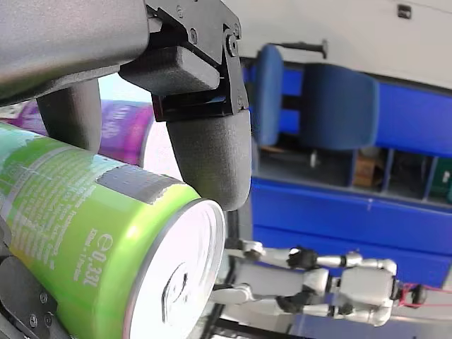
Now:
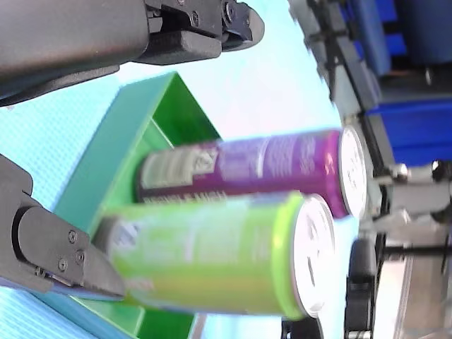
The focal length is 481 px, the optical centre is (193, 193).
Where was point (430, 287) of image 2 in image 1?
out of view
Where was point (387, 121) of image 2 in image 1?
[255, 197]
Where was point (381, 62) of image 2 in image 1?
[266, 133]
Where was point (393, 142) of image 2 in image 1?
[255, 219]
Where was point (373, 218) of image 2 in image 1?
[214, 287]
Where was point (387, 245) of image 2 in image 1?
[222, 317]
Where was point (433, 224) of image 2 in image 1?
[276, 310]
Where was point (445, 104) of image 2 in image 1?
[324, 194]
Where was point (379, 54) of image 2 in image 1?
[267, 124]
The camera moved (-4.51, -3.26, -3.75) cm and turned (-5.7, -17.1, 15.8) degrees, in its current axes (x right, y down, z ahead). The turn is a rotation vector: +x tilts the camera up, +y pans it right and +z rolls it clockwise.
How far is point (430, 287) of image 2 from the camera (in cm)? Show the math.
In image 1: out of view, so can't triangulate
Depth by eye ~ 259.4 cm
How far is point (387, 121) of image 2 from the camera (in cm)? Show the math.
In image 1: (255, 197)
Lens distortion: too large to triangulate
Depth by eye ~ 298.1 cm
